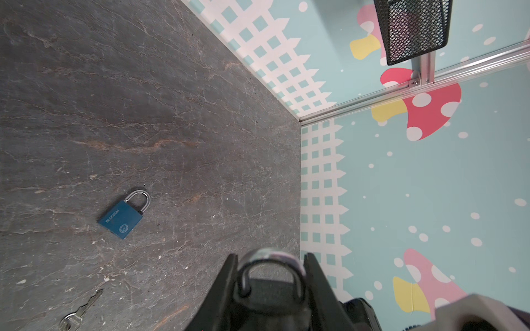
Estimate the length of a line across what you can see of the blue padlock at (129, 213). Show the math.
Actual size ≈ 3.6 cm
Edge pixels: (118, 203), (138, 221)
Size in pixels = sqrt((138 - 118)^2 + (221 - 203)^2) = 27 px
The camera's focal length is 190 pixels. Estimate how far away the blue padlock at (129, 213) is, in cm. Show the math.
Distance = focal length * actual size / size in pixels = 190 * 3.6 / 27 = 25.3 cm
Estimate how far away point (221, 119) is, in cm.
43.8
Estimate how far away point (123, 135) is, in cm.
27.8
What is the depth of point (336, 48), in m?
0.526
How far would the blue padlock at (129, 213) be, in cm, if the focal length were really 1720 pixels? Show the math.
Distance = focal length * actual size / size in pixels = 1720 * 3.6 / 27 = 229.3 cm
